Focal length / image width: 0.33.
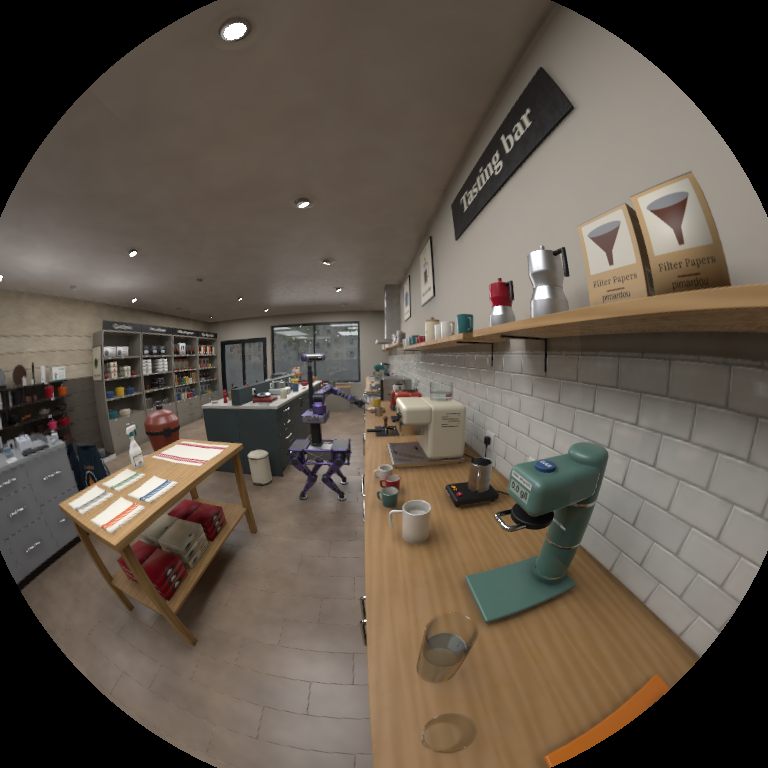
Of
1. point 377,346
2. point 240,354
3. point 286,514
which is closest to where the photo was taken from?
point 286,514

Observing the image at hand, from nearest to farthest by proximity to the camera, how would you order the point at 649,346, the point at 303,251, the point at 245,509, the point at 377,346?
the point at 649,346 → the point at 245,509 → the point at 303,251 → the point at 377,346

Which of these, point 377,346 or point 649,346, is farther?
point 377,346

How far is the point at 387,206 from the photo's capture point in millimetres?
1735

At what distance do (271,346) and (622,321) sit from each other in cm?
735.7

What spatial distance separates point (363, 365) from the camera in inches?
267.86

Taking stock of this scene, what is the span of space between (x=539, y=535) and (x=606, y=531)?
221 millimetres

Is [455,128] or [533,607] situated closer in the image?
[533,607]

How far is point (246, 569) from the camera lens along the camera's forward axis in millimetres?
1257

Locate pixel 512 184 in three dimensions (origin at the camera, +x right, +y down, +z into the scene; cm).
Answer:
(53.3, -82.8, 71.9)

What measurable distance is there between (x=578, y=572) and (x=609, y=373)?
518mm

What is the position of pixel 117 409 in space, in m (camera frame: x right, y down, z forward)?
(-5.033, 0.482, 2.828)

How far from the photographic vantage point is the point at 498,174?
2.524ft

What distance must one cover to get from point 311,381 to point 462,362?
1.599m

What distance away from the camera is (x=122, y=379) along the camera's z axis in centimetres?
299.4

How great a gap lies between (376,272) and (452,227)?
7.208ft

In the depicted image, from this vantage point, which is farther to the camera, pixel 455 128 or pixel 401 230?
pixel 401 230

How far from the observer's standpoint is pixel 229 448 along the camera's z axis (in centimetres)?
155.2

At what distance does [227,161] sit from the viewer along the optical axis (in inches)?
35.28

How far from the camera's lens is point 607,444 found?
1.473ft

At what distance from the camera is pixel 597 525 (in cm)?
42.7

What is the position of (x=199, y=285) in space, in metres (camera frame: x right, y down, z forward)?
(-2.946, -1.573, 3.062)

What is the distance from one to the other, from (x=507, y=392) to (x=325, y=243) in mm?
2422
